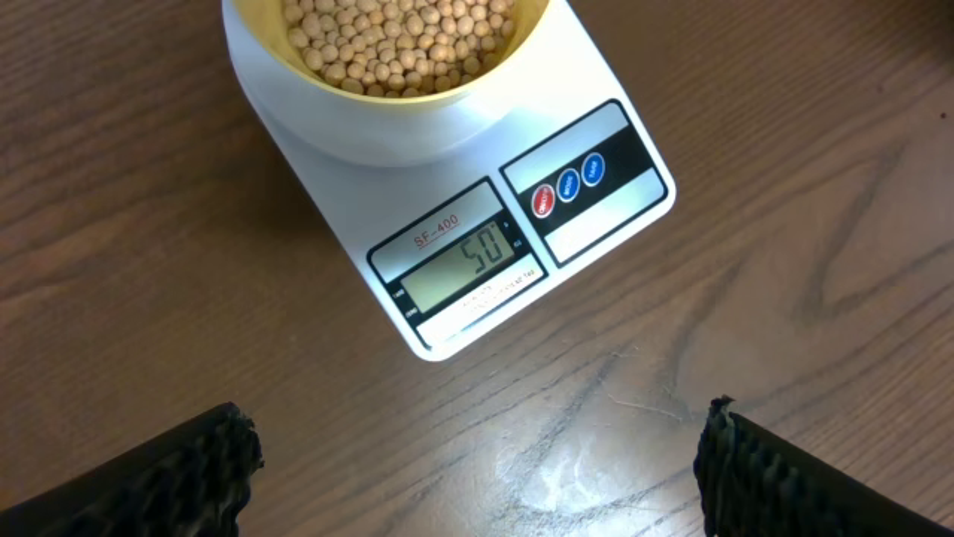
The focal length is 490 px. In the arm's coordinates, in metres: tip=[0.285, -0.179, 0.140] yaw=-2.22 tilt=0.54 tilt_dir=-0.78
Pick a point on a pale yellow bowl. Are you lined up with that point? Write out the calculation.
Pale yellow bowl: at (266, 21)
Where the gripper would land: (455, 359)
Offset right in the image ≈ -0.071 m
Offset up in the image ≈ 0.126 m
Image right, in the arm's axes = (cos(yaw), sin(yaw)) = (cos(-2.22), sin(-2.22)) = (-0.605, -0.797)
Image up, in the arm's axes = (-sin(yaw), cos(yaw)) = (0.797, -0.605)
Move = offset right · image right + offset up · image up = -0.071 · (-0.605, -0.797) + 0.126 · (0.797, -0.605) = (0.143, -0.020) m
New position = tip + move = (0.285, -0.179) + (0.143, -0.020) = (0.428, -0.199) m
Length of the move = √(0.143² + (-0.020)²) = 0.144 m
Lined up (within 0.02 m)? 0.144 ≥ 0.02, so no
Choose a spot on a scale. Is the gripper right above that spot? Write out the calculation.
Scale: at (471, 228)
Where the gripper would land: (455, 359)
Offset right in the image ≈ 0.006 m
Offset up in the image ≈ 0.062 m
Image right, in the arm's axes = (cos(yaw), sin(yaw)) = (cos(-2.22), sin(-2.22)) = (-0.605, -0.797)
Image up, in the arm's axes = (-sin(yaw), cos(yaw)) = (0.797, -0.605)
Move = offset right · image right + offset up · image up = 0.006 · (-0.605, -0.797) + 0.062 · (0.797, -0.605) = (0.046, -0.042) m
New position = tip + move = (0.285, -0.179) + (0.046, -0.042) = (0.331, -0.221) m
Length of the move = √(0.046² + (-0.042)²) = 0.062 m
Lined up (within 0.02 m)? 0.062 ≥ 0.02, so no
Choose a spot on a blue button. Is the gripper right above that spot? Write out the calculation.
Blue button: at (594, 164)
Where the gripper would land: (455, 359)
Offset right in the image ≈ 0.063 m
Offset up in the image ≈ 0.093 m
Image right, in the arm's axes = (cos(yaw), sin(yaw)) = (cos(-2.22), sin(-2.22)) = (-0.605, -0.797)
Image up, in the arm's axes = (-sin(yaw), cos(yaw)) = (0.797, -0.605)
Move = offset right · image right + offset up · image up = 0.063 · (-0.605, -0.797) + 0.093 · (0.797, -0.605) = (0.036, -0.106) m
New position = tip + move = (0.285, -0.179) + (0.036, -0.106) = (0.321, -0.285) m
Length of the move = √(0.036² + (-0.106)²) = 0.112 m
Lined up (within 0.02 m)? 0.112 ≥ 0.02, so no
